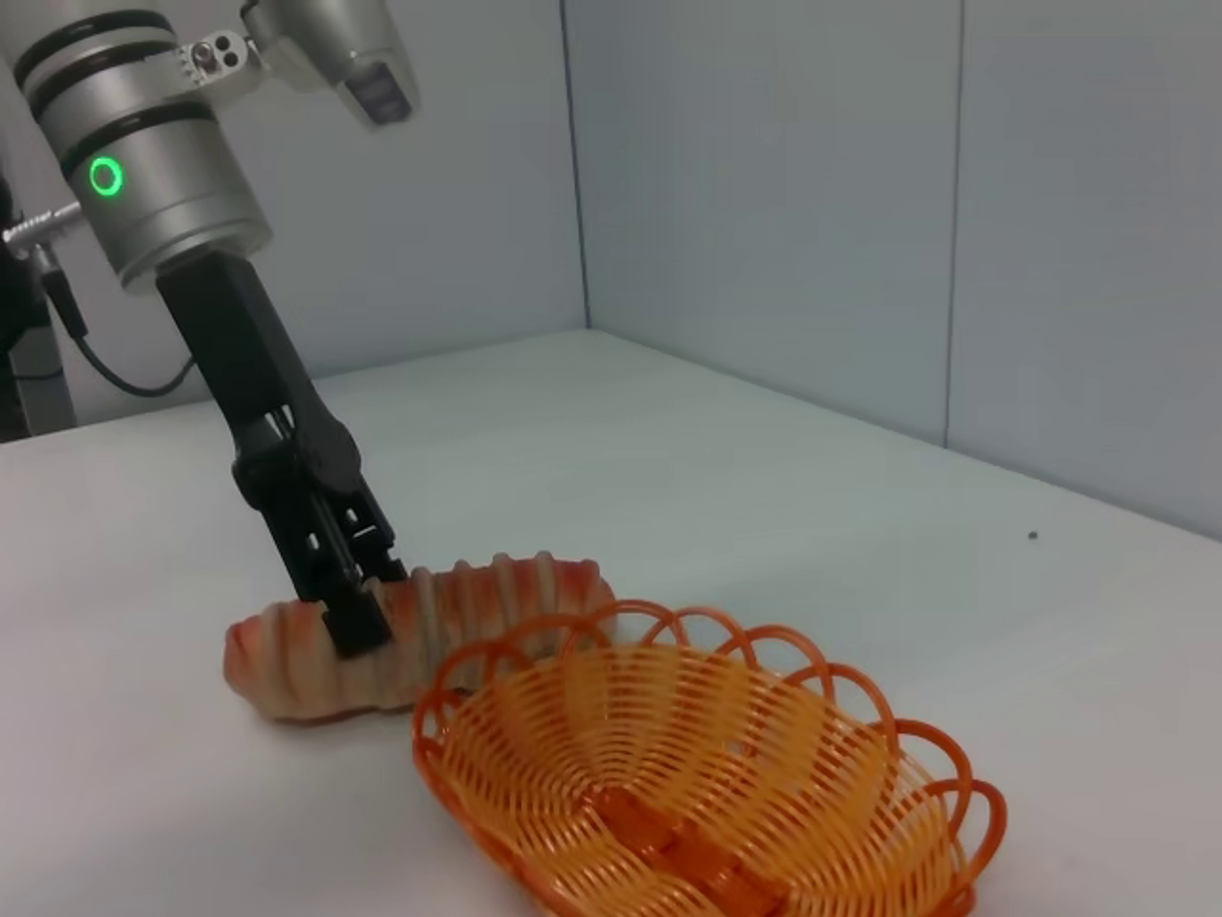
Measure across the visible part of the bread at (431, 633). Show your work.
Real size ~ 14.5 cm
Endpoints: (230, 684), (612, 588)
Size in pixels = sqrt((612 - 230)**2 + (684 - 588)**2) = 394 px
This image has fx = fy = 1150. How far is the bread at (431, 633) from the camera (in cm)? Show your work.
Distance = focal length * real size / size in pixels = 1150 * 14.5 / 394 = 42.3 cm
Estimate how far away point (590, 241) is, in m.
0.985
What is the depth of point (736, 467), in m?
0.663
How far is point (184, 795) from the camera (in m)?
0.396
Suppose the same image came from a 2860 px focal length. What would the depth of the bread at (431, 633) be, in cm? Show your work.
Distance = focal length * real size / size in pixels = 2860 * 14.5 / 394 = 105.3 cm
